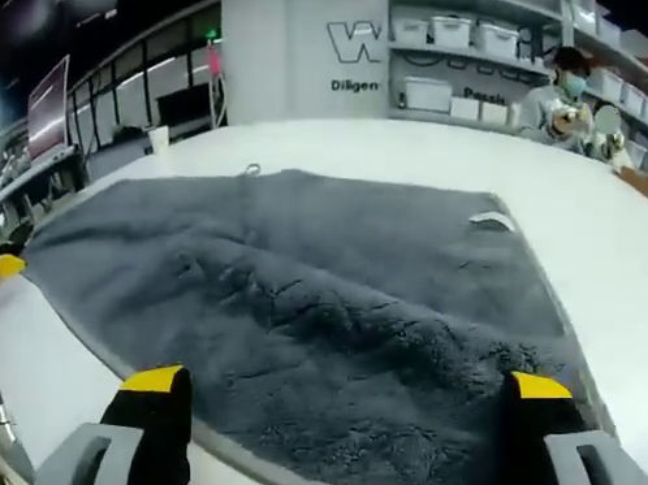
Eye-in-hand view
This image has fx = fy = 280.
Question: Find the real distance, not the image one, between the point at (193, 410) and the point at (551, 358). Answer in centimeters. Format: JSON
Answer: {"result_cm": 19.1}

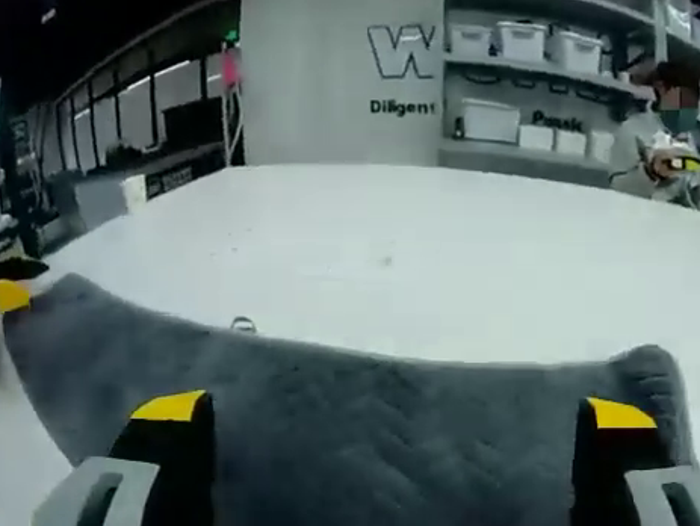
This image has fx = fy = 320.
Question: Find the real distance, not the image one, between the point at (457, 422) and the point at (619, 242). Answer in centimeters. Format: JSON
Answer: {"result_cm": 47.0}

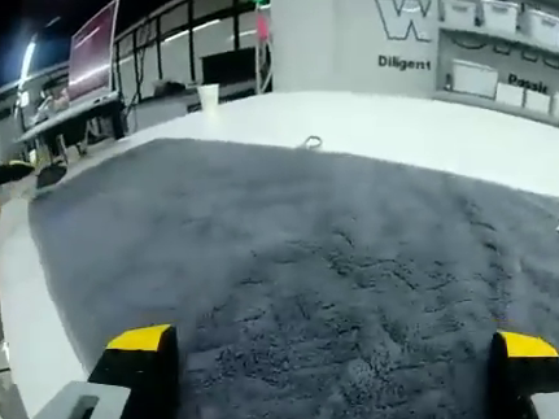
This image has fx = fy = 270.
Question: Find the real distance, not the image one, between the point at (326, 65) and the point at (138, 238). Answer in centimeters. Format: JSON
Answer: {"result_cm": 269.5}

